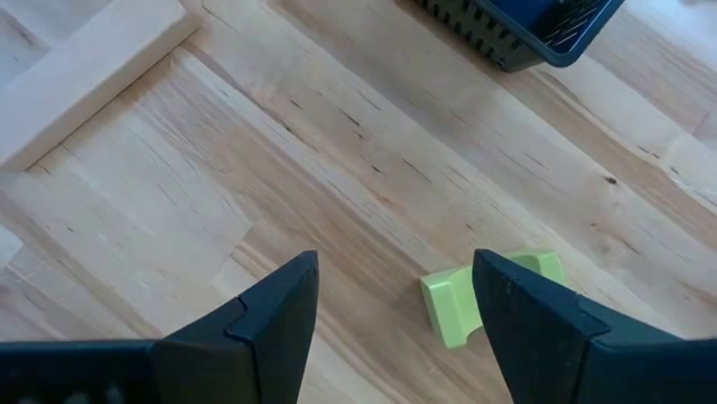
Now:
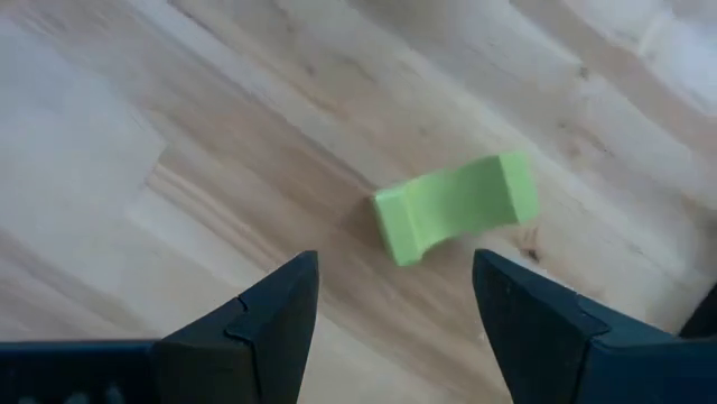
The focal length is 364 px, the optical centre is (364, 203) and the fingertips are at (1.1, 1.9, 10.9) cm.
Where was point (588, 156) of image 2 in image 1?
[619, 254]
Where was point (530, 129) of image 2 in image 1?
[564, 228]
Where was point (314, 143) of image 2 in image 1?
[374, 230]
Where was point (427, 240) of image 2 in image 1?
[471, 325]
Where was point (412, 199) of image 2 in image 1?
[458, 286]
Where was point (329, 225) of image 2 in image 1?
[384, 304]
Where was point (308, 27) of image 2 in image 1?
[377, 135]
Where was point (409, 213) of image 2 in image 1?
[455, 298]
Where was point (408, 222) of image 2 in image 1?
[454, 306]
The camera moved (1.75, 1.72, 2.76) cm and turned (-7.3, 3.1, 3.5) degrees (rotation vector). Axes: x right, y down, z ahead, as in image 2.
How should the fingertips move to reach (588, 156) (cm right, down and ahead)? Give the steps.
In image 1: (619, 254)
Lens distortion: small
Without the rotation = (619, 254) rotated by (7.3, -3.1, -3.5) degrees = (590, 192)
Disparity in y = 192 − 156 = 36 px
Pixels from centre = 192 − 203 = -11 px
Depth = (focal length × move down − pixels from centre × move ahead) / disparity = (364 × 1.72 − (-11) × 2.76) / 36 = (626.08 − (-30.36)) / 36 = 656.44 / 36 = 18.2 cm
Right of the camera ≈ 11.4 cm
Down from the camera ≈ -2.4 cm
Offset = (right, down, depth) − fingertips = (11.4, -2.4, 18.2) − (1.1, 1.9, 10.9) = (10.3, -4.3, 7.3) cm
Would closing now pinch that exact spot? no
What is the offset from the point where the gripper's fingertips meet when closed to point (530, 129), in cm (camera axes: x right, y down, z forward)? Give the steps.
In image 1: (564, 228)
Lens distortion: small
Without the rotation = (564, 228) rotated by (7.3, -3.1, -3.5) degrees = (539, 170)
Disparity in y = 170 − 129 = 41 px
Pixels from centre = 170 − 203 = -33 px
Depth = (focal length × move down − pixels from centre × move ahead) / disparity = (364 × 1.72 − (-33) × 2.76) / 41 = (626.08 − (-91.08)) / 41 = 717.16 / 41 = 17.5 cm
Right of the camera = (x − centre x) × depth / focal length = (530 − 364) × 17.5 / 364 = 8.0 cm
Down from the camera = (y − centre y) × depth / focal length = (129 − 203) × 17.5 / 364 = -3.6 cm
Offset = (right, down, depth) − fingertips = (8.0, -3.6, 17.5) − (1.1, 1.9, 10.9) = (6.9, -5.5, 6.6) cm
Would closing now pinch that exact spot? no
